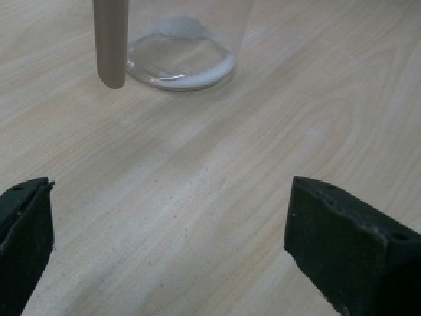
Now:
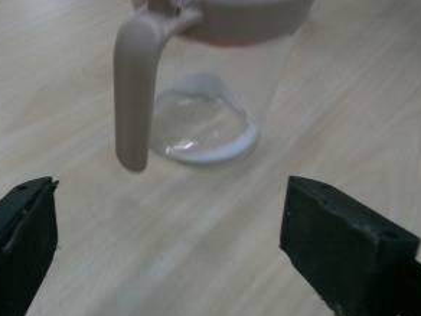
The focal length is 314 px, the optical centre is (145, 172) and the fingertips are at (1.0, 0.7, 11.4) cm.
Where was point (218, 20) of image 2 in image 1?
out of view
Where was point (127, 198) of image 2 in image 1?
[109, 118]
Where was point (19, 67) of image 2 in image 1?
[7, 8]
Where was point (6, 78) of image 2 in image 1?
out of view
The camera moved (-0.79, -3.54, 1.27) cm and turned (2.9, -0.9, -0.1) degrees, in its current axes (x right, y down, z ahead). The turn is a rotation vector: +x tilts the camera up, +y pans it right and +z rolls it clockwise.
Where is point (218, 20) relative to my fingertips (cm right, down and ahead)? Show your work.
Same point in image 1: out of view, so can't triangulate
Depth: about 12.0 cm
Right of the camera = (x - centre x) * depth / focal length = (218 - 145) * 12.0 / 314 = 2.8 cm
Down from the camera = (y - centre y) * depth / focal length = (20 - 172) * 12.0 / 314 = -5.8 cm
Offset = (right, down, depth) - fingertips = (2.8, -5.8, 12.0) - (1.0, 0.7, 11.4) = (1.8, -6.5, 0.6) cm
Between the fingers? no
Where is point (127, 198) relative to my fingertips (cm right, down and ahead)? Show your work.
Same point in image 1: (109, 118)
Lens distortion: small
Without the rotation = (109, 118) rotated by (-2.9, 0.9, 0.1) degrees = (114, 134)
Parallax in y = 134 - 198 = -64 px
Pixels from centre = 134 - 172 = -38 px
Depth = (focal length * move down - pixels from centre * move ahead) / parallax = (314 * (-3.54) - (-38) * 1.27) / (-64) = (-1111.56 - (-48.26)) / (-64) = -1063.3 / (-64) = 16.6 cm
Right of the camera = (x - centre x) * depth / focal length = (127 - 145) * 16.6 / 314 = -1.0 cm
Down from the camera = (y - centre y) * depth / focal length = (198 - 172) * 16.6 / 314 = 1.4 cm
Offset = (right, down, depth) - fingertips = (-1.0, 1.4, 16.6) - (1.0, 0.7, 11.4) = (-2.0, 0.7, 5.2) cm
Between the fingers? no
